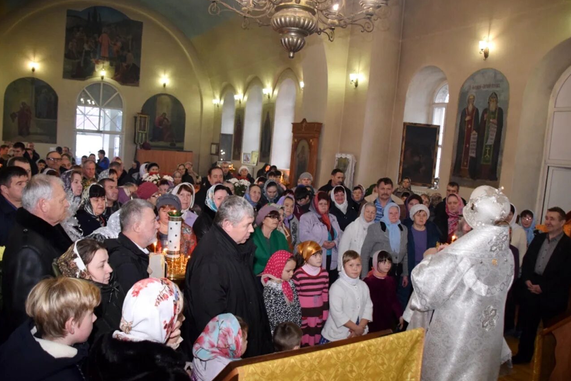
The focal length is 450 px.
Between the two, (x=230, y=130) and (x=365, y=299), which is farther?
(x=230, y=130)

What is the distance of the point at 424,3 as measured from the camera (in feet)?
37.6

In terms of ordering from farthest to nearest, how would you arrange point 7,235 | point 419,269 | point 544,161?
point 544,161
point 7,235
point 419,269

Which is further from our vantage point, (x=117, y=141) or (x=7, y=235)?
(x=117, y=141)

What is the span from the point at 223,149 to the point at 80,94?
681 cm

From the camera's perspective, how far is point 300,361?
2.02 meters

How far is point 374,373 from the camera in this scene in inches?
90.2

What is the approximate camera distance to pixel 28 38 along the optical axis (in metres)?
19.1

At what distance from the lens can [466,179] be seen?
10.3 m

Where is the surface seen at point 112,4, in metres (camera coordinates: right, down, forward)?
(-7.78, -8.36, 20.38)

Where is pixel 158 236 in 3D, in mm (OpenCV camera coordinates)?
(-1316, 479, 4702)

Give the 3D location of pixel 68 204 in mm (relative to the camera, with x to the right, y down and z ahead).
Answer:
(-1417, 89, 2953)

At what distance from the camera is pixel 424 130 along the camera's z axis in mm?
11187

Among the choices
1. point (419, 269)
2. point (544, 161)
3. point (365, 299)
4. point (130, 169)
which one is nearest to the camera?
point (419, 269)

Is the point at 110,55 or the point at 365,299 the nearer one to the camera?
the point at 365,299

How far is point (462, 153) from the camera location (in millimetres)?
10455

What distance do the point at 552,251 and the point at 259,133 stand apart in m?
14.9

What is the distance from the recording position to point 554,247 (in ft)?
17.0

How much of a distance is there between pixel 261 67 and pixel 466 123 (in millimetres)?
9661

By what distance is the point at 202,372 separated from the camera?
2.41 metres

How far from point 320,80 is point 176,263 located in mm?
10094

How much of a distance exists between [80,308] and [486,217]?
2337mm

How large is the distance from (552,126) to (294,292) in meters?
7.81
